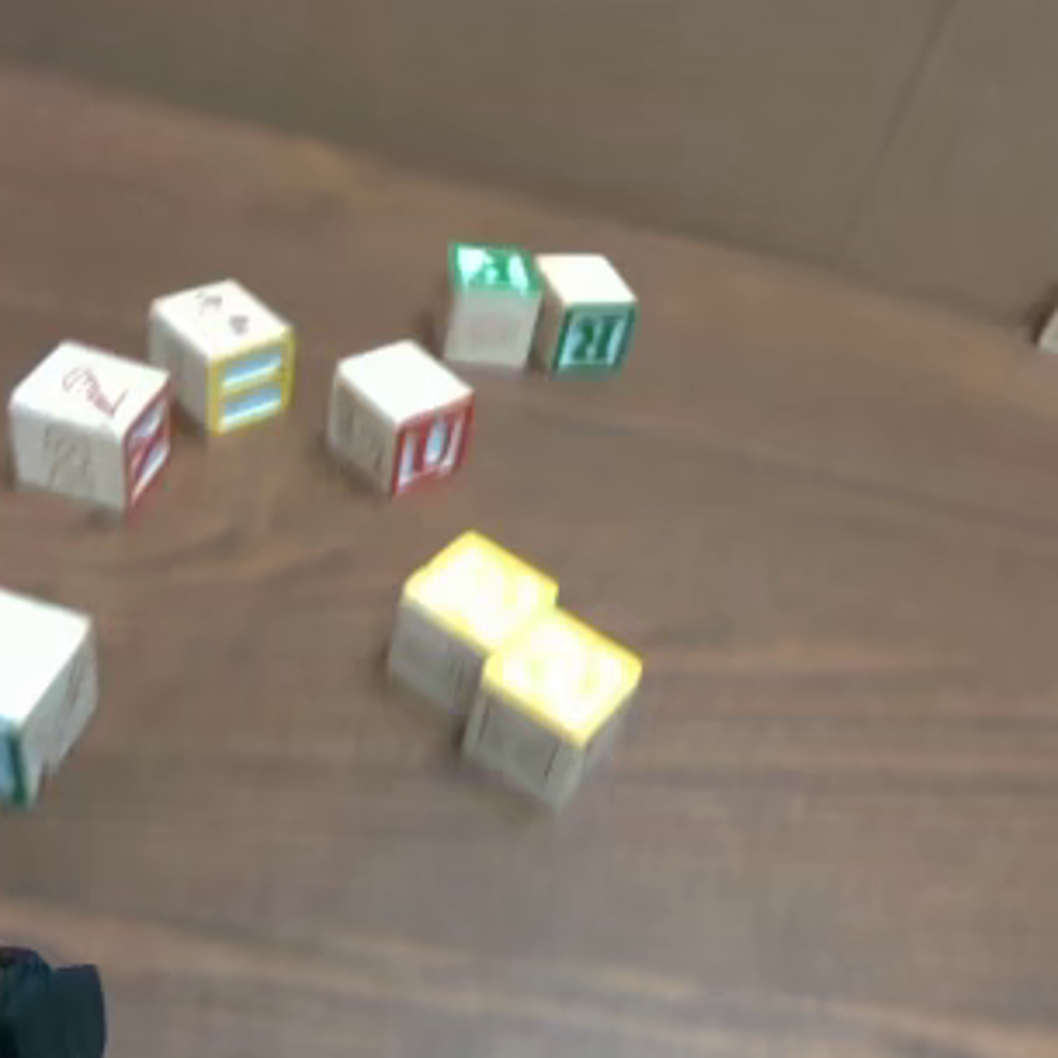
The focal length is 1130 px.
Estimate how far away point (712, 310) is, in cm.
48.0
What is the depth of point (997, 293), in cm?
54.4
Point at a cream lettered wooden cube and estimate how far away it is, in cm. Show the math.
Pixel: (95, 397)
Edge pixels: (70, 494), (110, 354)
Size in the image = √((110 − 70)² + (494 − 354)²) = 146 px
True size ≈ 4.0 cm
Depth = focal length × true size ÷ size in the image = 1130 × 4.0 ÷ 146 = 31.0 cm
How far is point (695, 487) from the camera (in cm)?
38.8
